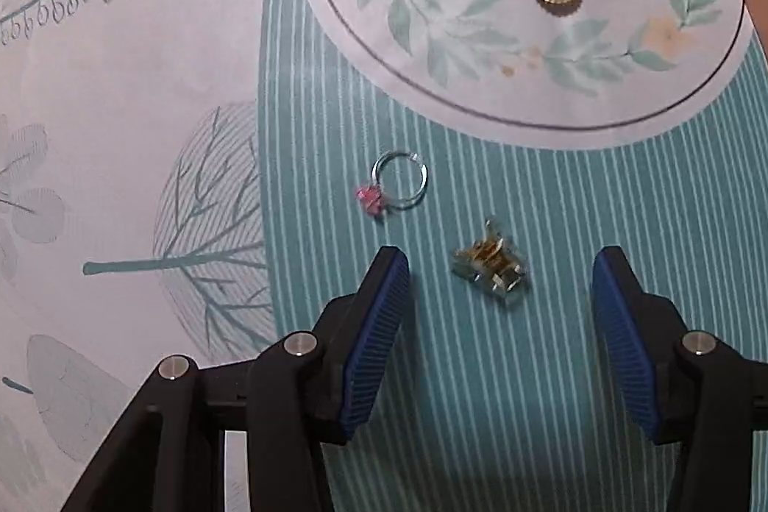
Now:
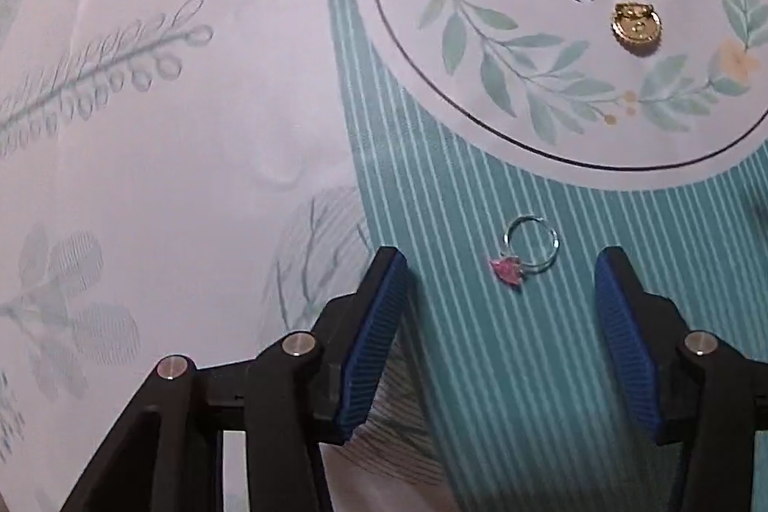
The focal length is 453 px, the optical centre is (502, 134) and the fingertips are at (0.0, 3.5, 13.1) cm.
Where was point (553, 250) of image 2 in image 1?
[420, 188]
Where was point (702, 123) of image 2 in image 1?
[611, 91]
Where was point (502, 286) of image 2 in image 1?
[365, 217]
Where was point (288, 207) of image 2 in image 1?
[197, 113]
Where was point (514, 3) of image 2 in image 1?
out of view
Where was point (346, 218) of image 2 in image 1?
[242, 130]
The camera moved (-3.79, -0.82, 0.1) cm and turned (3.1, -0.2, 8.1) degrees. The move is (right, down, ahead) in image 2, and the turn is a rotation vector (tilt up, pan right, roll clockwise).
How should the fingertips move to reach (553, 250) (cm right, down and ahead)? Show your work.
Match in image 1: (420, 188)
Lens distortion: small
Corrected for the turn = (420, 188) rotated by (-3.1, 0.2, -8.1) degrees = (431, 224)
Shift in x = 431 − 553 = -122 px
Pixels from centre = 431 − 502 = -71 px
Depth = (focal length × move right − pixels from centre × move ahead) ÷ shift = (453 × (-3.79) − (-71) × 0.1) ÷ (-122) = (-1716.87 − (-7.1)) ÷ (-122) = -1709.77 ÷ (-122) = 14.0 cm
Right of the camera = (x − centre x) × depth ÷ focal length = (553 − 502) × 14.0 ÷ 453 = 1.6 cm
Down from the camera = (y − centre y) × depth ÷ focal length = (250 − 134) × 14.0 ÷ 453 = 3.6 cm
From the fingertips = (right, down, depth) − fingertips = (1.6, 3.6, 14.0) − (0.0, 3.5, 13.1) = (1.6, 0.1, 0.9) cm
Would closing now pinch that exact spot? maybe
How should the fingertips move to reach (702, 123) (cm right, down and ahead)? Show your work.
Match in image 1: (611, 91)
Lens distortion: too large to triangulate
Depth ≈ 15.9 cm
Right of the camera ≈ 7.5 cm
Down from the camera ≈ -0.4 cm
From the fingertips = (right, down, depth) − fingertips = (7.5, -0.4, 15.9) − (0.0, 3.5, 13.1) = (7.5, -3.9, 2.8) cm
Would closing now pinch that exact spot? no
